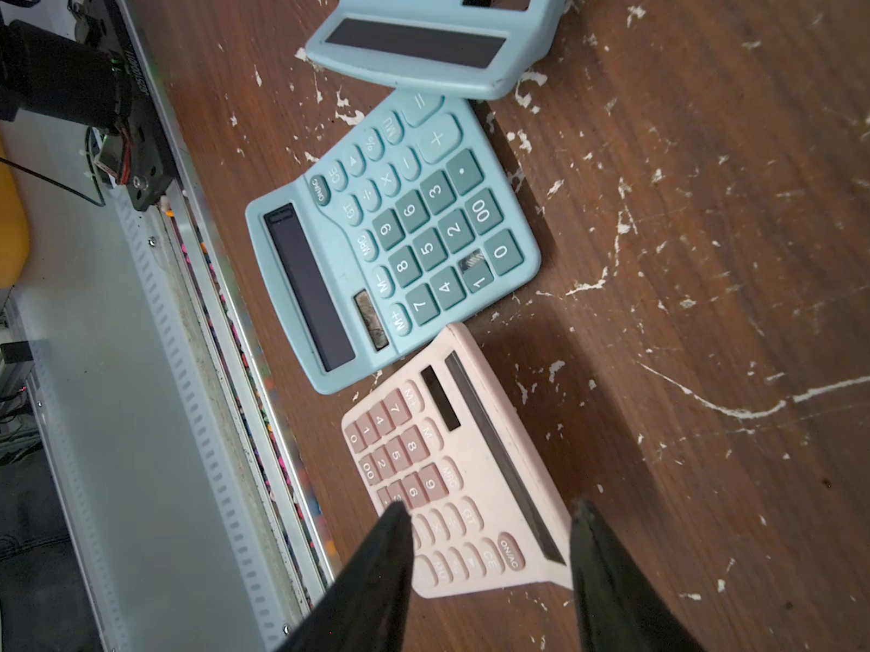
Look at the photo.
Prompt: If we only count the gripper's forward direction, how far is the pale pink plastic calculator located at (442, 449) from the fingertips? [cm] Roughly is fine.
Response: 8 centimetres

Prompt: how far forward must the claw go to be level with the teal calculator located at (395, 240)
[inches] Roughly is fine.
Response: 5 inches

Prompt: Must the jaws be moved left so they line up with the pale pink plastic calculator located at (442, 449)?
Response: Yes

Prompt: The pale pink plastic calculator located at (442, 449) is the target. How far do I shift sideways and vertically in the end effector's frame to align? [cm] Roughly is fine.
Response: Left: 2 centimetres, down: 6 centimetres

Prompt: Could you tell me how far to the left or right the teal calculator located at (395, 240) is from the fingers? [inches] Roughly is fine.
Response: Left: 2 inches

